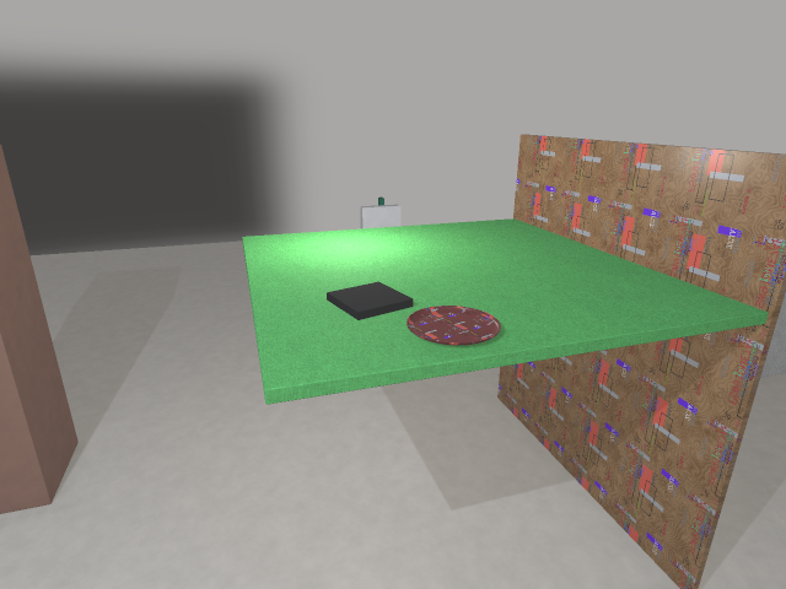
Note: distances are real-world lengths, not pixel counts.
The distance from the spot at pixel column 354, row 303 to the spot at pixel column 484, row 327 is 29.9 cm.
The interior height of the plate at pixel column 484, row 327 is 1.2 cm.
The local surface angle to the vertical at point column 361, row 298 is 90 deg.
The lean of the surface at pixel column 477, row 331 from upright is 90 deg.
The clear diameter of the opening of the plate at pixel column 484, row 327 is 19.5 cm.
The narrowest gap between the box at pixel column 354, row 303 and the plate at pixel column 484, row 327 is 5.2 cm.
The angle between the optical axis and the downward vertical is 70 deg.
